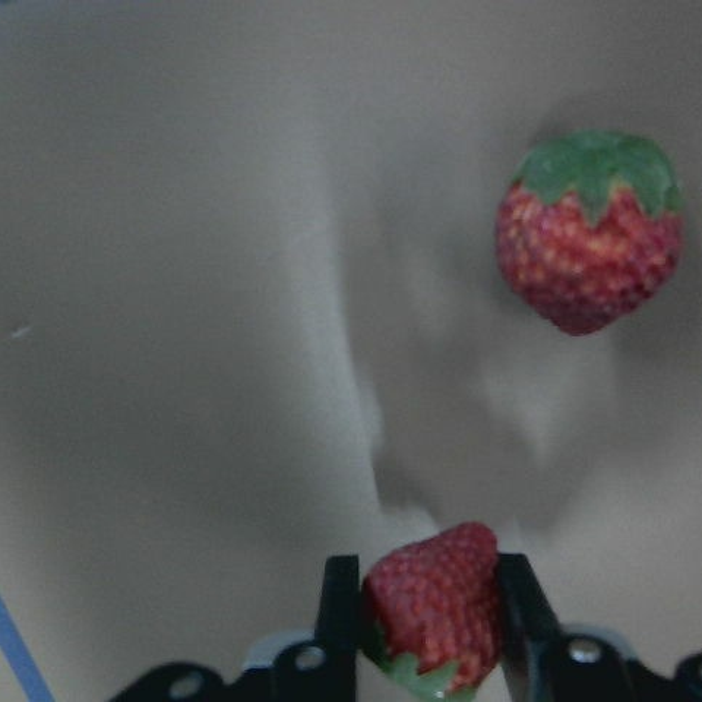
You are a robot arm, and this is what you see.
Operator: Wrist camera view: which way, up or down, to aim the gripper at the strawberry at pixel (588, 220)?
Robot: Up
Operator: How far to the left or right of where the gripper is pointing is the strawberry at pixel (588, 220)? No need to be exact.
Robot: 2cm to the right
